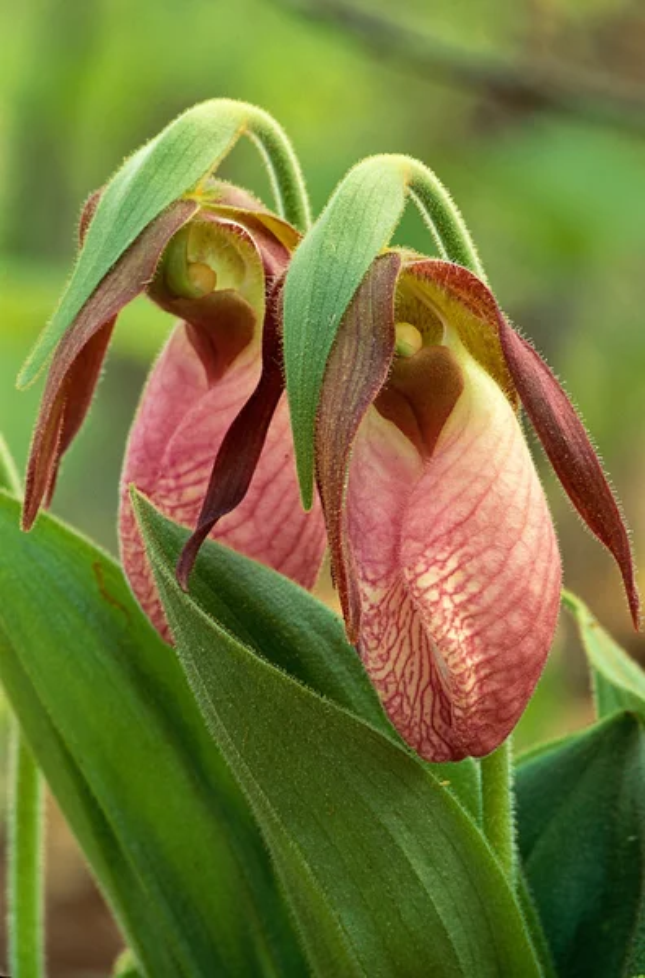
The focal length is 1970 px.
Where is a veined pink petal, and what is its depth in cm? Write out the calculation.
Position in the image: (453, 572)
Edges: (456, 758), (460, 357)
Apparent span = sqrt((460 - 456)^2 + (758 - 357)^2) = 401 px
True span: about 5.3 cm
Depth = focal length * true span / apparent span = 1970 * 5.3 / 401 = 26.0 cm
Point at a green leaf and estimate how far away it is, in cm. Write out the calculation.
Position in the image: (349, 266)
Edges: (303, 501), (411, 158)
Apparent span = sqrt((411 - 303)^2 + (501 - 158)^2) = 360 px
True span: about 4.5 cm
Depth = focal length * true span / apparent span = 1970 * 4.5 / 360 = 24.6 cm
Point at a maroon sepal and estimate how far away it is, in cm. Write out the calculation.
Position in the image: (352, 405)
Edges: (349, 636), (378, 258)
Apparent span = sqrt((378 - 349)^2 + (636 - 258)^2) = 379 px
True span: about 4.8 cm
Depth = focal length * true span / apparent span = 1970 * 4.8 / 379 = 24.9 cm
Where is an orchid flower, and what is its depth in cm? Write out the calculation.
Position in the image: (430, 463)
Edges: (367, 160), (494, 747)
Apparent span = sqrt((494 - 367)^2 + (747 - 160)^2) = 601 px
True span: about 7.9 cm
Depth = focal length * true span / apparent span = 1970 * 7.9 / 601 = 25.9 cm
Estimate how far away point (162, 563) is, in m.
0.27
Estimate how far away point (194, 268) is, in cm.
28.9
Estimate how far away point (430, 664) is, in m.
0.27
